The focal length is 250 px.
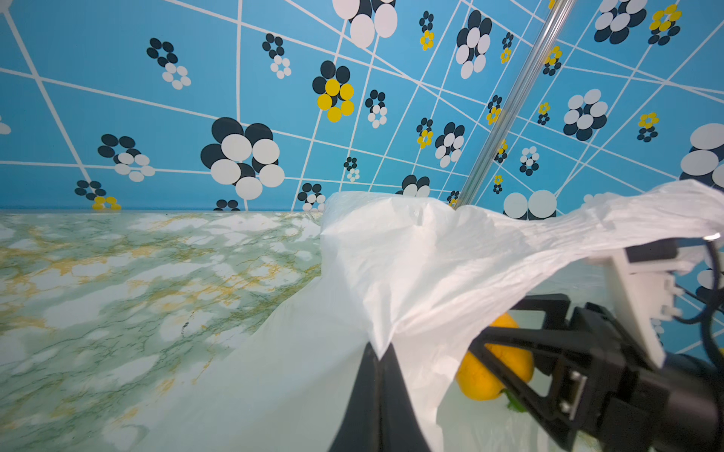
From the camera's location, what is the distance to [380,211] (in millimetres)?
172

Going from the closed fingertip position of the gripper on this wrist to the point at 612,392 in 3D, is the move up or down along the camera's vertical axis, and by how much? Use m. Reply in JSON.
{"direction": "down", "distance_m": 0.054}

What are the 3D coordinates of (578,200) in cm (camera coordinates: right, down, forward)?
(53.3, -2.1, 67.4)

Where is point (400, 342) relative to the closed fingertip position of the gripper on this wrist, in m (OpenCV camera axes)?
(0.011, 0.001, 0.012)

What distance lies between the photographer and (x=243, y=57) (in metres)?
0.46

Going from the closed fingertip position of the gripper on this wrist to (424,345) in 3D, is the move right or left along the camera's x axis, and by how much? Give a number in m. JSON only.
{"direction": "right", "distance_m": 0.022}

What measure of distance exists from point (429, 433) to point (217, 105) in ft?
1.84

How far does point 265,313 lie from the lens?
0.39 meters

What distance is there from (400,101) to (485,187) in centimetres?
45.2

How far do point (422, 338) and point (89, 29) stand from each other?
57.8cm

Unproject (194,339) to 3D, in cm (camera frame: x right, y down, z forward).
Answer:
(-23.9, 15.8, 33.0)

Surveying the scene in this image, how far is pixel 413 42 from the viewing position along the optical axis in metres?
0.58

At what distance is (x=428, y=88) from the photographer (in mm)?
658

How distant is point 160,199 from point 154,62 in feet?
0.78

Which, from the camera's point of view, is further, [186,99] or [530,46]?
[530,46]

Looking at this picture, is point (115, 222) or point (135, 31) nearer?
point (135, 31)

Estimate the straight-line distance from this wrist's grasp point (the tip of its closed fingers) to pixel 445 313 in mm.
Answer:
40

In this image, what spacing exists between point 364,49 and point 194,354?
57.5 cm

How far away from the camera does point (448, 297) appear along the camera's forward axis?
4.74 inches

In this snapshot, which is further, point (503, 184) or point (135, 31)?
point (503, 184)

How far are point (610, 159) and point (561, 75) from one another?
0.850ft

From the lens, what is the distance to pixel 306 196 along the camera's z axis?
66.0 cm

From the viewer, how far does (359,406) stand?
0.212 ft

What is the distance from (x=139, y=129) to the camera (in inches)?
17.39

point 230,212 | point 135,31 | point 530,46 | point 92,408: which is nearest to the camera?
point 92,408

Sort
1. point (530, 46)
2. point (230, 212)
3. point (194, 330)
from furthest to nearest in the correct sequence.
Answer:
1. point (530, 46)
2. point (230, 212)
3. point (194, 330)

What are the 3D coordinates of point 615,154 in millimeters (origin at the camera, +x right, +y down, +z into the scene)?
(577, -123, 614)
